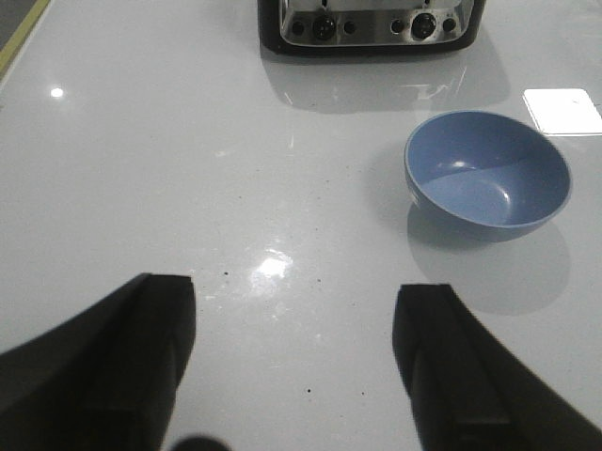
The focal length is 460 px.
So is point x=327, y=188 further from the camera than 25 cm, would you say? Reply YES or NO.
YES
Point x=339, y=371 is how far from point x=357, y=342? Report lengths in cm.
2.7 cm
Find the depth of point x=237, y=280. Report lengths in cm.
38.2 cm
